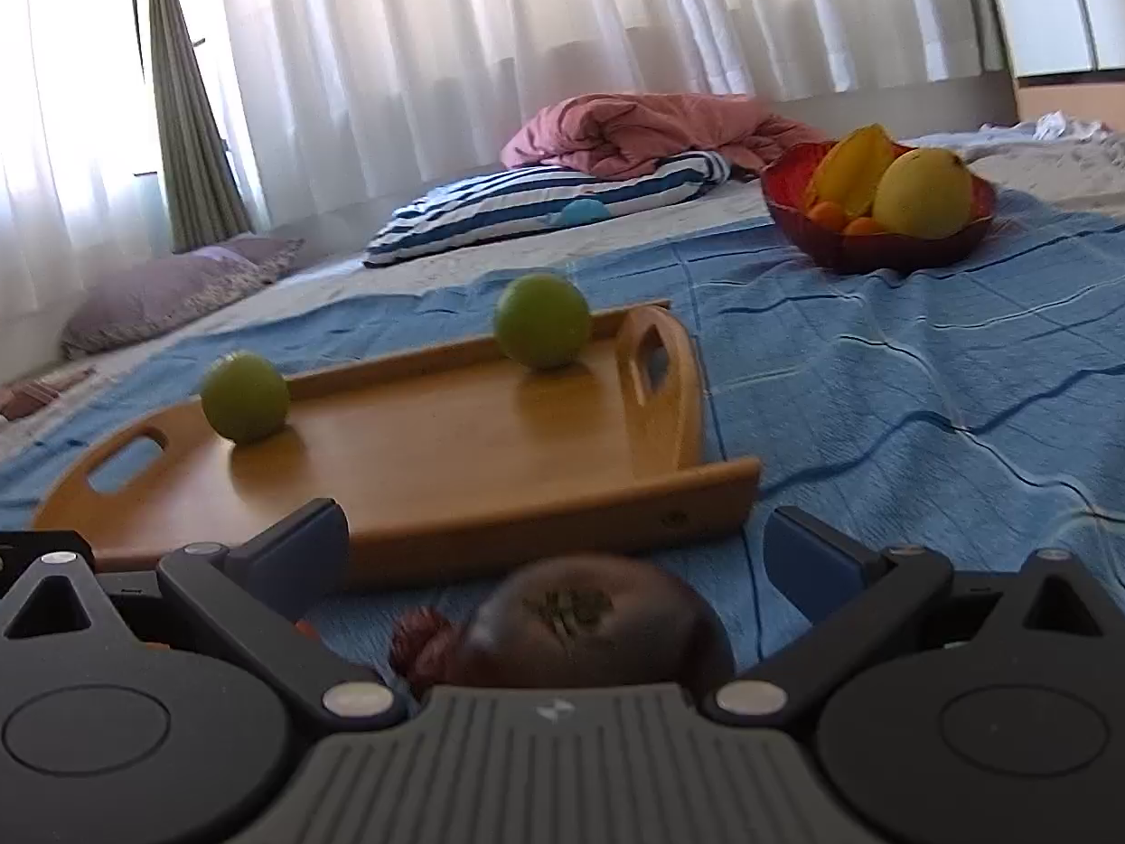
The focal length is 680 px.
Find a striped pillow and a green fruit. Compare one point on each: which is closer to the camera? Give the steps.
Striped pillow: pixel (518, 201), depth ≈ 123.8 cm
Green fruit: pixel (543, 316), depth ≈ 40.1 cm
Comparison: 40.1 < 123.8
Closer to the camera: green fruit
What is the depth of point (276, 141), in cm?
179.3
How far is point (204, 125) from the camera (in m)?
1.656
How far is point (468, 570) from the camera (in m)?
0.226
